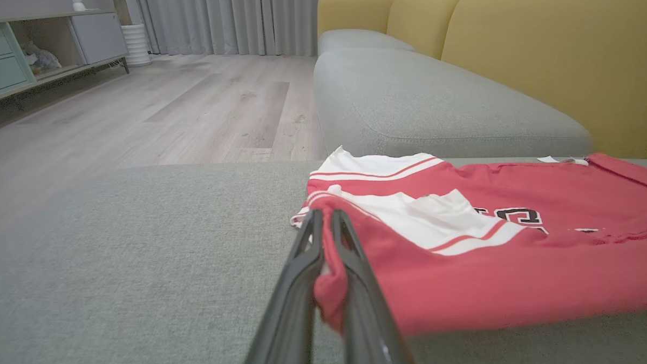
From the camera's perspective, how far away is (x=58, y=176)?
960 millimetres

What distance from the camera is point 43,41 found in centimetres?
176.3

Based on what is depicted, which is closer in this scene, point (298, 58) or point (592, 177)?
point (592, 177)

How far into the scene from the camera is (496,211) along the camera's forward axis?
0.239 meters

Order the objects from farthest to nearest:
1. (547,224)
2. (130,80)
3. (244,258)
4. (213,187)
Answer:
(130,80), (213,187), (547,224), (244,258)

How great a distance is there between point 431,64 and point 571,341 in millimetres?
1012

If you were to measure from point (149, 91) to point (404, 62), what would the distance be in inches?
71.65

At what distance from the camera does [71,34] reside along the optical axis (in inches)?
69.52

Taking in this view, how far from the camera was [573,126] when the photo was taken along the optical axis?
57.3 centimetres

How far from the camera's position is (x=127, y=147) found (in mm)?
1166

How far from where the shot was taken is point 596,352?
0.135 m

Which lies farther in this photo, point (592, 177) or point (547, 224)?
point (592, 177)

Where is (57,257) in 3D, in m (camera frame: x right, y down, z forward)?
(-0.215, 0.061, 0.201)

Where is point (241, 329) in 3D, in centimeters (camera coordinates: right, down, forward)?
(-4.8, 8.6, 14.9)

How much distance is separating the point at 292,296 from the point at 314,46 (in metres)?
3.644

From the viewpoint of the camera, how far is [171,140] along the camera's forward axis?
1.234 meters

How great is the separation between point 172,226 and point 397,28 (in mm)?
2372

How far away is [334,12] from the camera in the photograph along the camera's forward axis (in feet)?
7.945

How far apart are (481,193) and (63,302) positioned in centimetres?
35.9

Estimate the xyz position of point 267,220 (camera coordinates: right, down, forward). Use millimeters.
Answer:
(-50, 34, 232)

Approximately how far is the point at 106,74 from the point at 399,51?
2.543 m

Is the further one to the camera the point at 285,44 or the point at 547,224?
the point at 285,44

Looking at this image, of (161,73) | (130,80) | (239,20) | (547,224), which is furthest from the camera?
(239,20)
